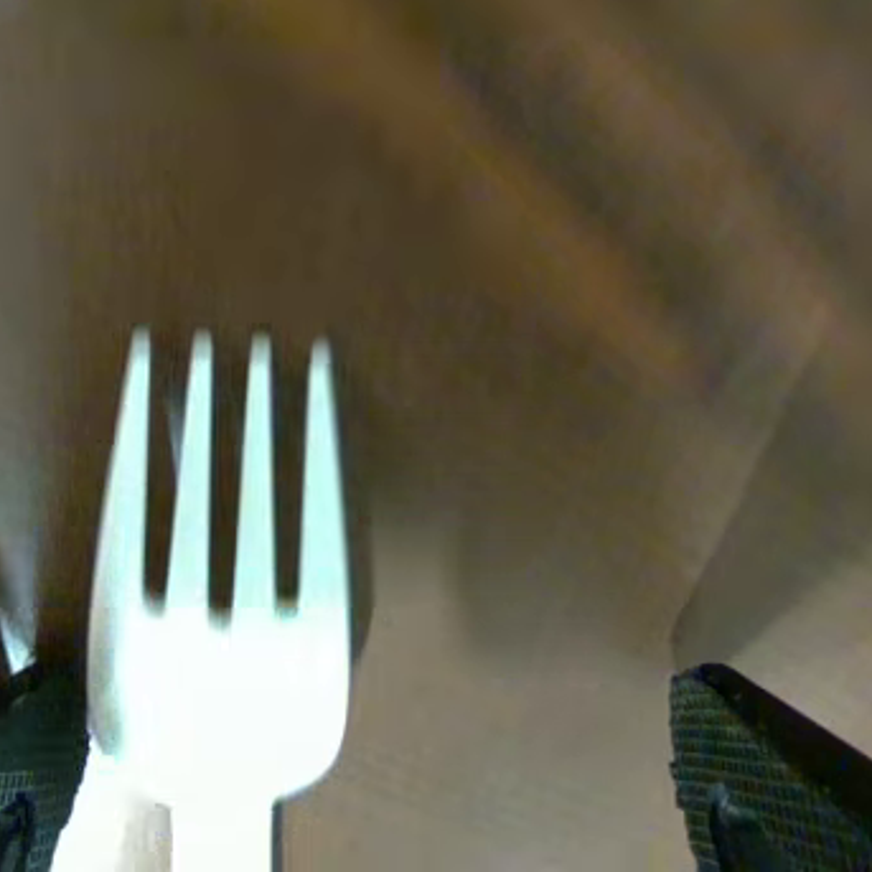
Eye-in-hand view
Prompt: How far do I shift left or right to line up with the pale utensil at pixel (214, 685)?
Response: Roughly 0.6 in left for the pale utensil at pixel (214, 685).

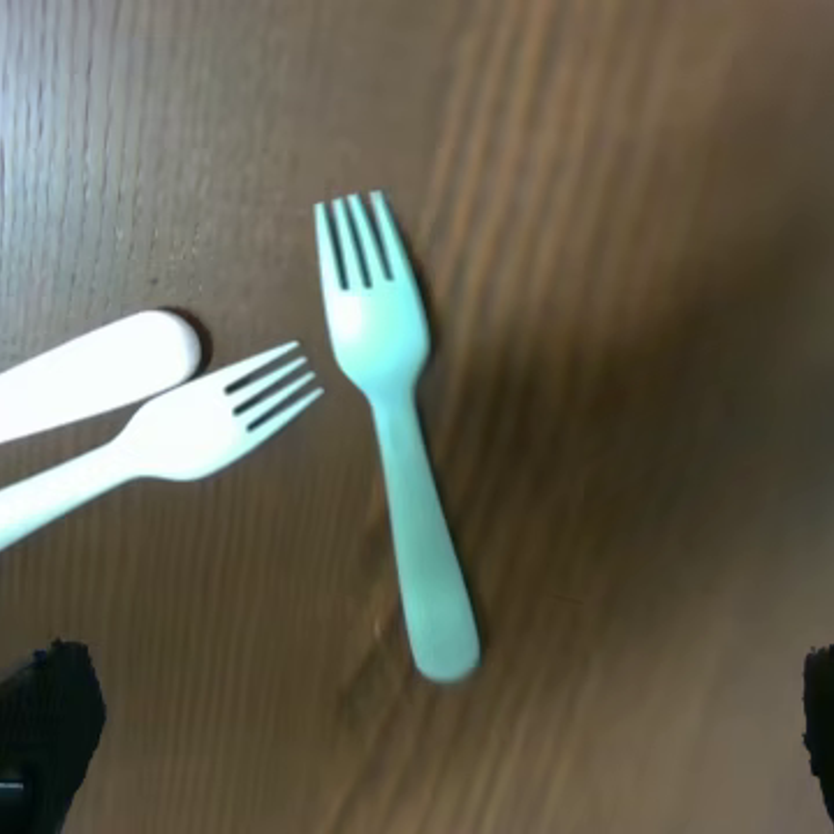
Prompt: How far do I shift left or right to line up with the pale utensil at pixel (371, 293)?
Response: Roughly 0.7 in left for the pale utensil at pixel (371, 293).

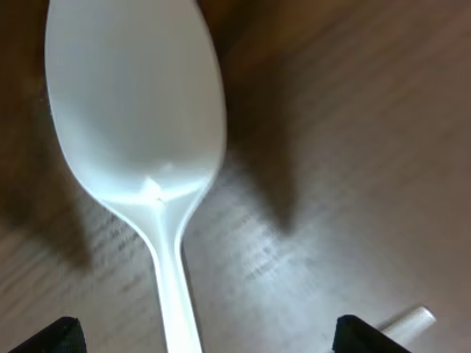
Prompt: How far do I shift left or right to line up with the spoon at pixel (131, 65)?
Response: Roughly 0.5 in left for the spoon at pixel (131, 65).

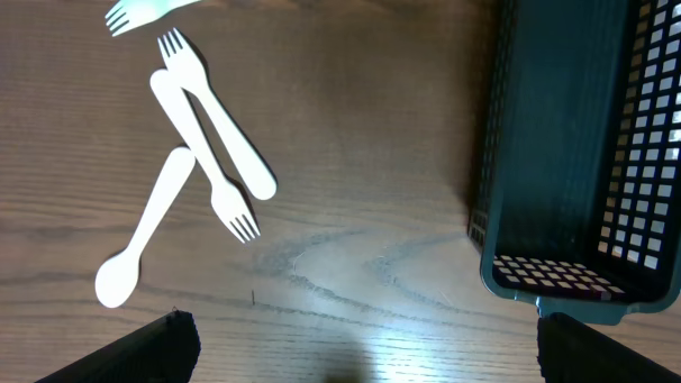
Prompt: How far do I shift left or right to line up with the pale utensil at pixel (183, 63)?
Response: Roughly 5.9 in left for the pale utensil at pixel (183, 63).

